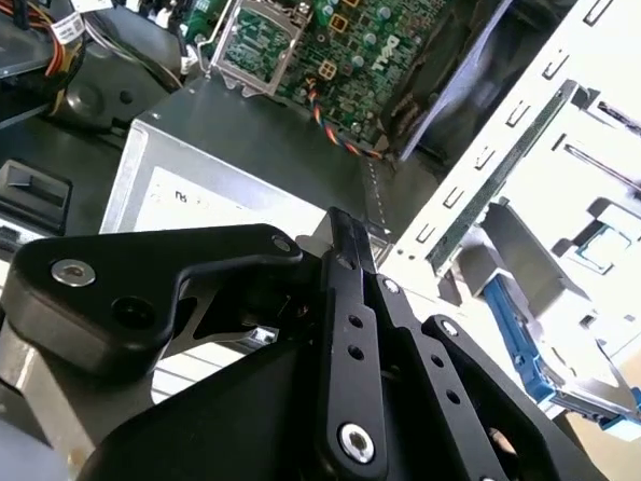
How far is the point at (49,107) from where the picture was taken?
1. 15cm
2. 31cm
2
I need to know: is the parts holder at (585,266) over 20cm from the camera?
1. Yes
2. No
1
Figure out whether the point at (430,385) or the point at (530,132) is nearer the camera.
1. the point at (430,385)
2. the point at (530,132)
1
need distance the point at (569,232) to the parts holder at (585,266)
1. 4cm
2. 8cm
1
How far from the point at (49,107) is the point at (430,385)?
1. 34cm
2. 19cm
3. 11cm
1
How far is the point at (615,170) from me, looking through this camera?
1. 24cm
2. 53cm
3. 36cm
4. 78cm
3
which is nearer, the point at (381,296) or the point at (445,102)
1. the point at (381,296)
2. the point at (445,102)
1
